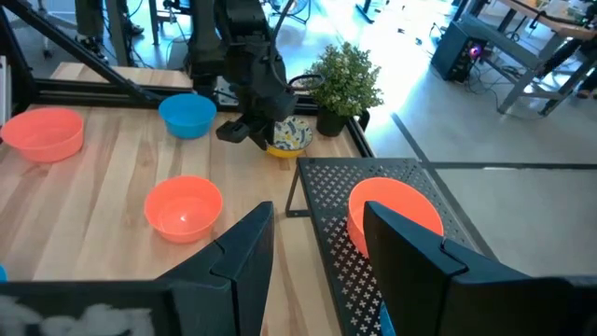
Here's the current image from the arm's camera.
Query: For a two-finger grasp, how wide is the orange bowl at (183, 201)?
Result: Around 11.1 cm
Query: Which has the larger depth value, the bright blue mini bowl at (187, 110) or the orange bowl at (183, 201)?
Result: The bright blue mini bowl
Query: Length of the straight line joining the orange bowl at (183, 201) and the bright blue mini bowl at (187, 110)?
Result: Around 25.8 cm
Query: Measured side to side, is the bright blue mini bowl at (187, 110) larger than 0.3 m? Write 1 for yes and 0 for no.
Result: 0
